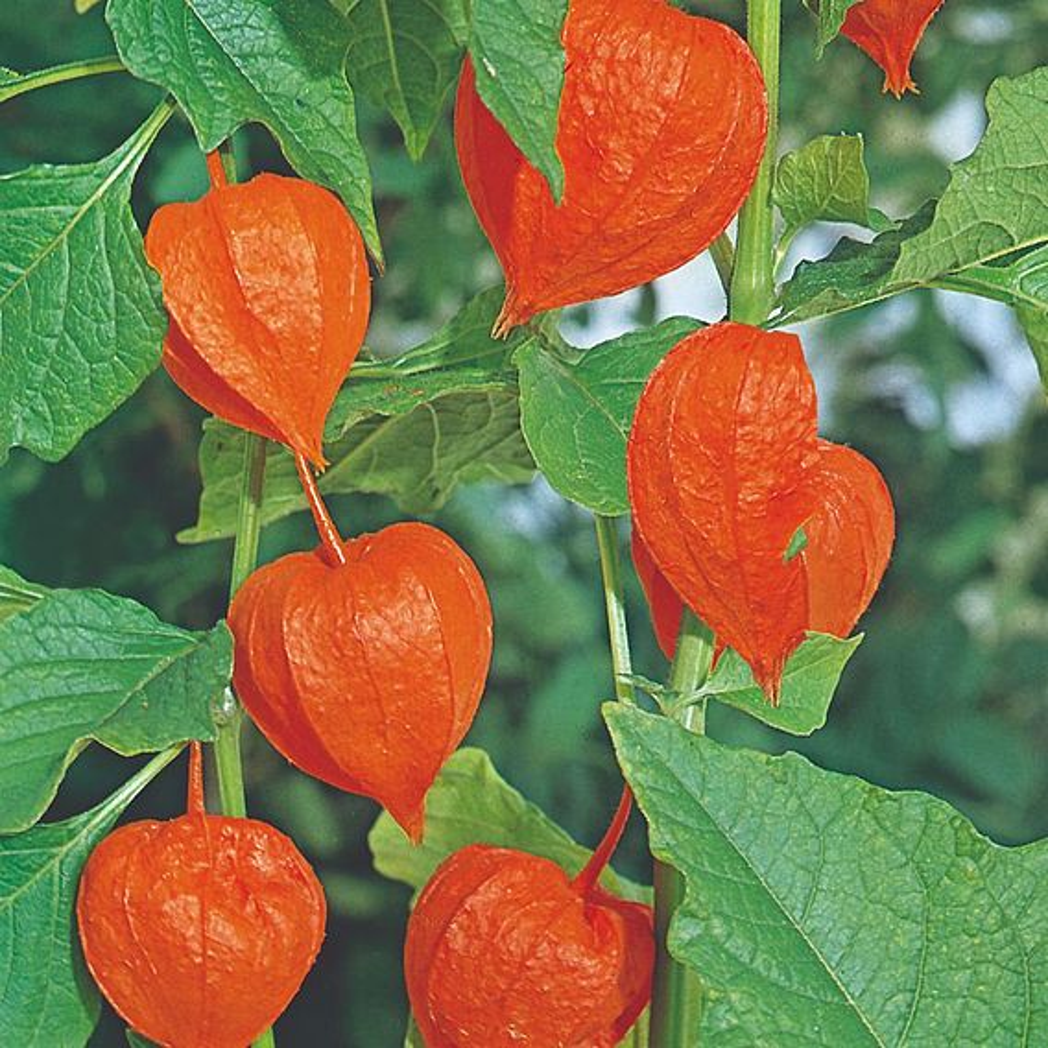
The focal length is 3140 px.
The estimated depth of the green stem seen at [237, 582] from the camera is 564 mm.
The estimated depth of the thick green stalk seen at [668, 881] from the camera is 548 mm.
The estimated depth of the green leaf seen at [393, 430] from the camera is 638 mm.
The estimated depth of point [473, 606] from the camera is 526 mm.
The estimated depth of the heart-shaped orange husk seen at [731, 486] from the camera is 492 mm.
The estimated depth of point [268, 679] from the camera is 521 mm.
